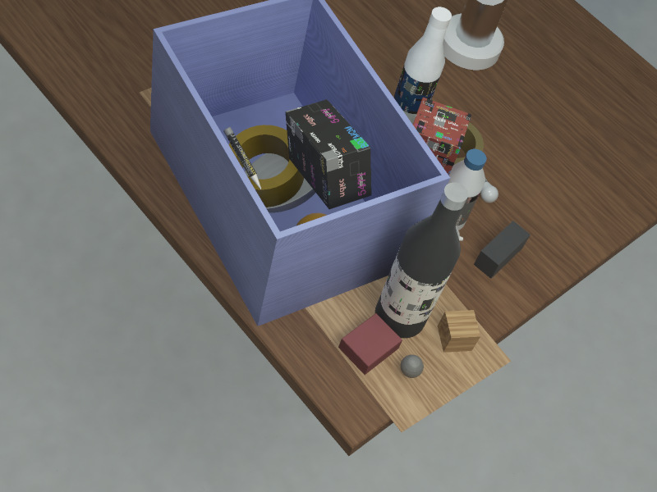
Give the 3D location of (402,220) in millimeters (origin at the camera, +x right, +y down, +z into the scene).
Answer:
(100, -34, 1365)

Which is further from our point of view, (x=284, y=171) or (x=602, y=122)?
(x=602, y=122)

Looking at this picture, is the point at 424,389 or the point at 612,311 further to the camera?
the point at 612,311

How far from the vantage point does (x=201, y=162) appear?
1.395m

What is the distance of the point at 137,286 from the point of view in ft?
7.832

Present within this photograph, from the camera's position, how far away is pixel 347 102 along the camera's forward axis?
150.3 cm

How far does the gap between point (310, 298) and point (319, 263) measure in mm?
92

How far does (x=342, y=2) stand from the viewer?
1810 millimetres

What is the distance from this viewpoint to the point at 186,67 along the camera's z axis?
1479mm

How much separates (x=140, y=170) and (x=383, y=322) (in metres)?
0.443

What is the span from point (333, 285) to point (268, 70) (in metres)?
0.382

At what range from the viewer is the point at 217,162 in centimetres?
133.6

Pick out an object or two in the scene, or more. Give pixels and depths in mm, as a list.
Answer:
- ball (411, 366): 1381 mm
- bulb (489, 193): 1584 mm

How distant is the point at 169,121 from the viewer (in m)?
1.465

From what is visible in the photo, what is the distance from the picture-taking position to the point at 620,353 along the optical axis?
2.512 metres

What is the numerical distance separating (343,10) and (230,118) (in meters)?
0.343

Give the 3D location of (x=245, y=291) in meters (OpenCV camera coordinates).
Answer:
(-0.117, 0.064, 1.409)

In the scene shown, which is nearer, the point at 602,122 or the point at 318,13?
the point at 318,13
